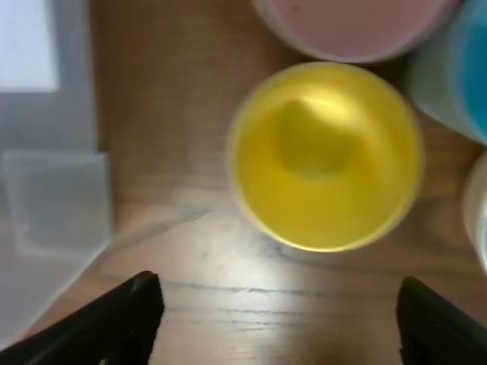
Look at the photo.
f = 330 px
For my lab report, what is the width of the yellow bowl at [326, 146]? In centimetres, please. My estimate is 7.6 cm.
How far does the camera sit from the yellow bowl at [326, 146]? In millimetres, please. About 210 mm.
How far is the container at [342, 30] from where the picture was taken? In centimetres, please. Somewhere near 12.1 cm.
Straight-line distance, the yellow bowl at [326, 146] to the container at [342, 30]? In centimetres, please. That's roughly 9.5 cm.
